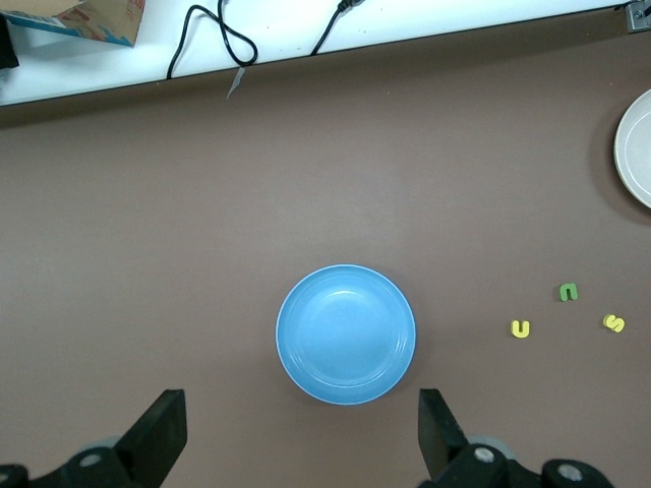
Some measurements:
the point at (378, 261) camera depth	58cm
the point at (390, 175) vs the point at (72, 474) depth delta	49cm
depth of the point at (412, 52)	60cm
the point at (56, 427) depth	60cm
the point at (236, 262) distance from lens	60cm
